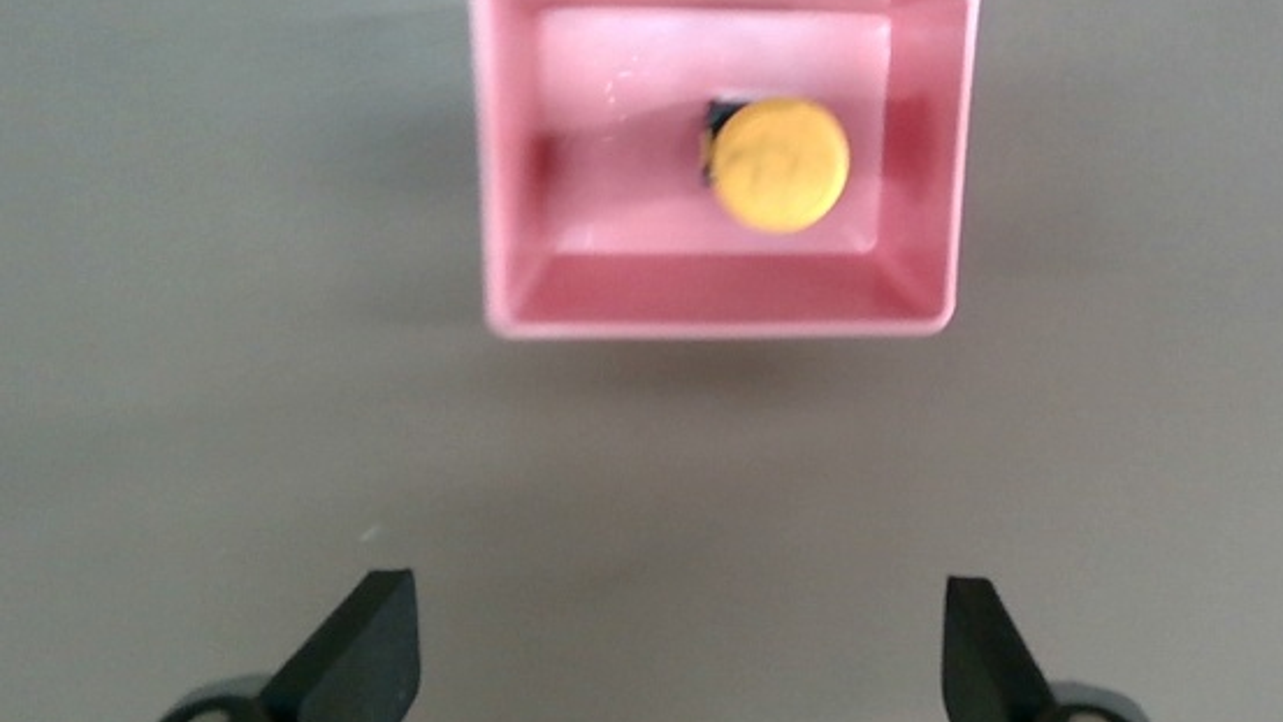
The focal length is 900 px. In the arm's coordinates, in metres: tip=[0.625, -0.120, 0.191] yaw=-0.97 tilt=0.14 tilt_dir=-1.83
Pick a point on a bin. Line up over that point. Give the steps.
Bin: at (697, 298)
Where the gripper would land: (669, 317)
Offset right in the image: about 0.009 m
Offset up in the image: about 0.019 m
Image right, in the arm's axes = (cos(yaw), sin(yaw)) = (cos(-0.97), sin(-0.97)) = (0.565, -0.825)
Image up, in the arm's axes = (-sin(yaw), cos(yaw)) = (0.825, 0.565)
Move = offset right * image right + offset up * image up = 0.009 * (0.565, -0.825) + 0.019 * (0.825, 0.565) = (0.021, 0.003) m
New position = tip + move = (0.625, -0.120) + (0.021, 0.003) = (0.646, -0.117) m
Length of the move = sqrt(0.021^2 + 0.003^2) = 0.021 m
Lined up before the move (within 0.02 m)? 0.021 >= 0.02, so no
